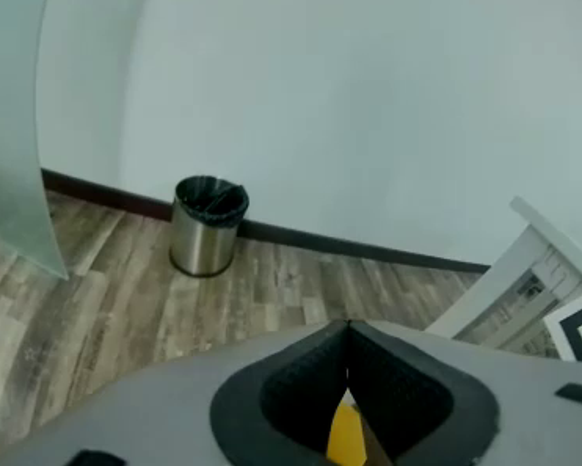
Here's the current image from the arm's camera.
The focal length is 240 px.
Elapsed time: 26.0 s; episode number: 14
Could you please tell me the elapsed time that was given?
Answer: The elapsed time given is 26.0 s.
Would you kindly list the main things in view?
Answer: Metal bin, black liner, wall, wood-look floor, gripper, yellow object, white angled structure
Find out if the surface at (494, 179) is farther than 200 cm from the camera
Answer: No
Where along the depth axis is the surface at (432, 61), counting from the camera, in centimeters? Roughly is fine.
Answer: 65
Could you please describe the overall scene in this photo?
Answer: The photo shows a room with pale walls, a dark baseboard and a wood-look floor, where a metal bin with a black liner stands near the wall. A grey surface with a dark gripper fills the foreground, with something yellow visible between its fingers. White angled pieces, perhaps part of some furniture, are at the right edge.
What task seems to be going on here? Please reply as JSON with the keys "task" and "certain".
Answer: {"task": "possibly handling a yellow object with the gripper", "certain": false}
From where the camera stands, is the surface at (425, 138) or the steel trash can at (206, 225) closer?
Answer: steel trash can at (206, 225)
